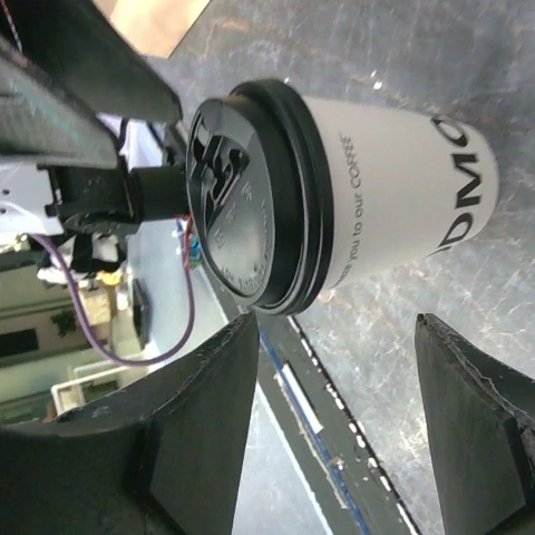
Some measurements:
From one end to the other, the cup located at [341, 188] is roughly 0.122 m.
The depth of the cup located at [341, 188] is 0.160 m.
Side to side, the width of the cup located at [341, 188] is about 0.071 m.
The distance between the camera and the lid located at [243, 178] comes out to 0.167 m.
